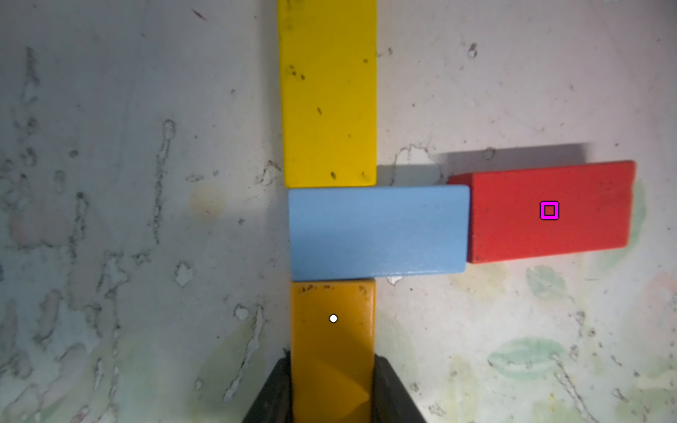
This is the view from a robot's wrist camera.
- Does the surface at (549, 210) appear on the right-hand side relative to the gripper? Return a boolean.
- true
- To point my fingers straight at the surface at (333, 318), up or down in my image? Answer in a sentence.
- Move up in the image.
